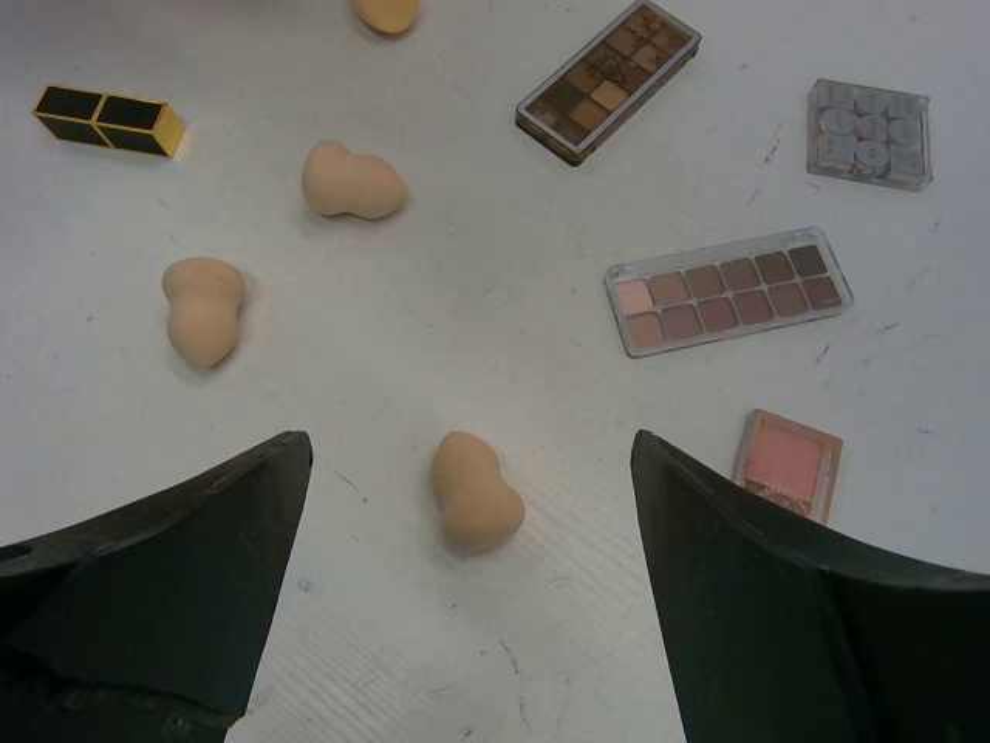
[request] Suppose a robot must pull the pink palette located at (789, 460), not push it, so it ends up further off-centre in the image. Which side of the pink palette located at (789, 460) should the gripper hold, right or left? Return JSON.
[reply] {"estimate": "right"}
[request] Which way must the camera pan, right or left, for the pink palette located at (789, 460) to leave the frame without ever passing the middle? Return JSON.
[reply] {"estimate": "left"}
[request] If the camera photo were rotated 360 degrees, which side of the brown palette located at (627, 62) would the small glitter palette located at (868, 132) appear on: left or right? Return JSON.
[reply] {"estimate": "right"}
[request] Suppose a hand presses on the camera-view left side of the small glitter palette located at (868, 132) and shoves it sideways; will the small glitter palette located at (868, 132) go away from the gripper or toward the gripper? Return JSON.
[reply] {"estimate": "away from the gripper"}
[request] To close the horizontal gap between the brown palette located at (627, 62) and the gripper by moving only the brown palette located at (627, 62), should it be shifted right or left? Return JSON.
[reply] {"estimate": "left"}
